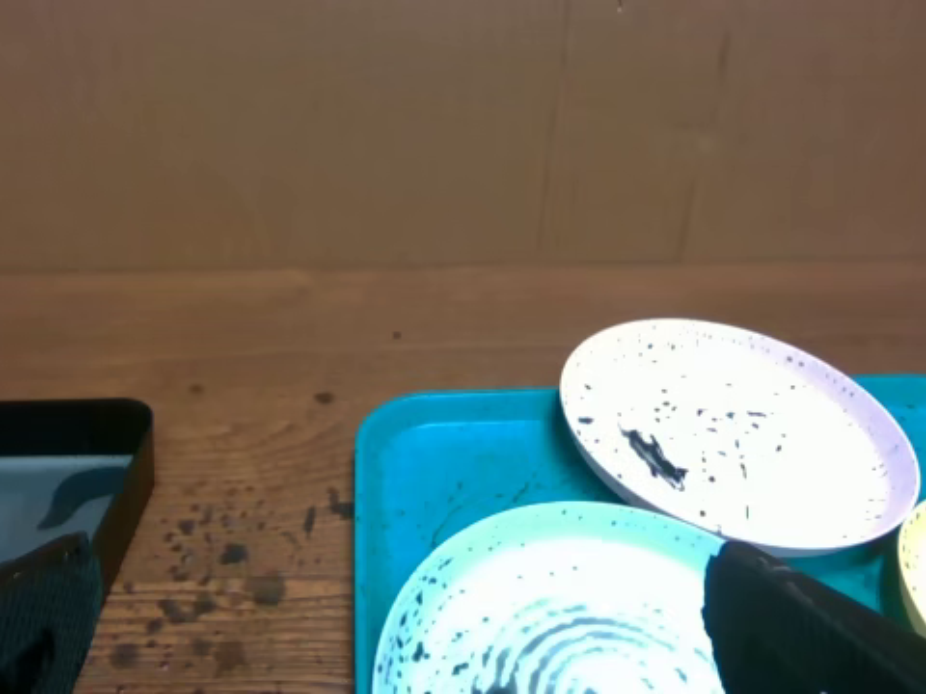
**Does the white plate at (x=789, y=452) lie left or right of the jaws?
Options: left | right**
right

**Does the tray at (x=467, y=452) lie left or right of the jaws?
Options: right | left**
right

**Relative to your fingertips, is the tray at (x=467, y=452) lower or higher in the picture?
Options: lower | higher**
higher

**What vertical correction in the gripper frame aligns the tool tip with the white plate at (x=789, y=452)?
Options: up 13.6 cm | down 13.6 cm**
down 13.6 cm

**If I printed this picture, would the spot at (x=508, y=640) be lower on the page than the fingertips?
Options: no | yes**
yes

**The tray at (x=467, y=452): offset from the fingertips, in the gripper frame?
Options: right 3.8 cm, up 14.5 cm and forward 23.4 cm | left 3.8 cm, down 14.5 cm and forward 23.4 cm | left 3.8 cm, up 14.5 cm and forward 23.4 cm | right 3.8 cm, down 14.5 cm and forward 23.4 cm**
right 3.8 cm, down 14.5 cm and forward 23.4 cm

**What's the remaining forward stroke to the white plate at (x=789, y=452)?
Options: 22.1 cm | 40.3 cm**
22.1 cm

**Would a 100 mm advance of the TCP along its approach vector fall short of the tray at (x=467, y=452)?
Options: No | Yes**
Yes

